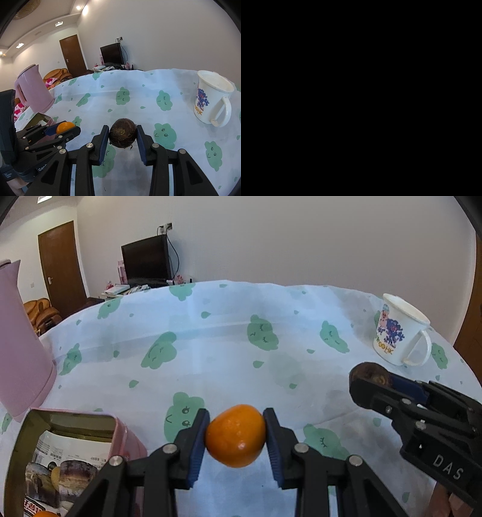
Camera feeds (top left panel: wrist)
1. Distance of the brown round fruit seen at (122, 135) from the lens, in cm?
10.4
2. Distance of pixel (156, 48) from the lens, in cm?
105.0
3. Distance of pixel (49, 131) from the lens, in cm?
13.0
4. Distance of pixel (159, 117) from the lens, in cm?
19.3
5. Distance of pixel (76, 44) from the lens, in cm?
320.8
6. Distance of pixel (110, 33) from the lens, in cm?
157.1
